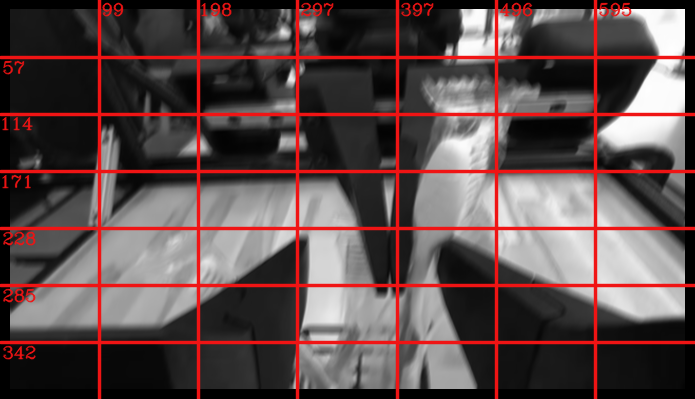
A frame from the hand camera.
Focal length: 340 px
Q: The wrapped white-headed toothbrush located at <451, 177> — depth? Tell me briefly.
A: 9.3 cm from the camera.
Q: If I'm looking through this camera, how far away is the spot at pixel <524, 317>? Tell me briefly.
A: Approximately 6.4 cm.
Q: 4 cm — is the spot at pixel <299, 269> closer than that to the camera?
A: no
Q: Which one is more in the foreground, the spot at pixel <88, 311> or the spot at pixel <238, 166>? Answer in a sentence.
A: The spot at pixel <88, 311> is closer to the camera.
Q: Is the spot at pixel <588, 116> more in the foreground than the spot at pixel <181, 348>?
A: no
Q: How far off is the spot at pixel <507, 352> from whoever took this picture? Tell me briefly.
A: Depth: 7.0 cm.
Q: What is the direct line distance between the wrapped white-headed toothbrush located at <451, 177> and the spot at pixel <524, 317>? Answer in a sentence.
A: They're about 4.0 cm apart.
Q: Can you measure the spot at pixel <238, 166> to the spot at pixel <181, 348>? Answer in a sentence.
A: It's about 55.0 cm.
